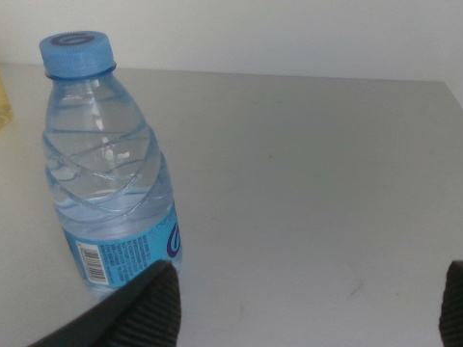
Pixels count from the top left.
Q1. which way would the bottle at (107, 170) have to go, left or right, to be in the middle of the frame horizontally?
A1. right

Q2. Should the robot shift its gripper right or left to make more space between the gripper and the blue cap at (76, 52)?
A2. right

